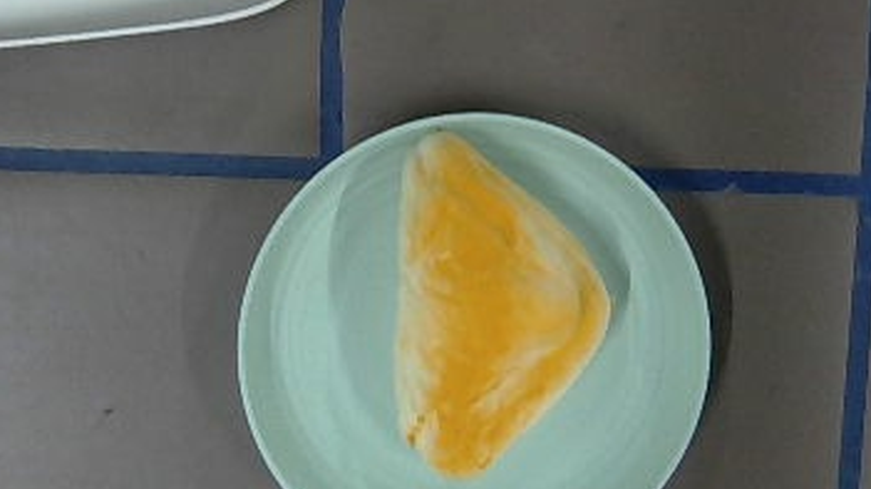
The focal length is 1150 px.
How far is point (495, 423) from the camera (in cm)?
47.3
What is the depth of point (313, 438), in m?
0.495
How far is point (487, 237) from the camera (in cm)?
45.7
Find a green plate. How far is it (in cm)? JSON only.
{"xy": [609, 448], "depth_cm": 50.2}
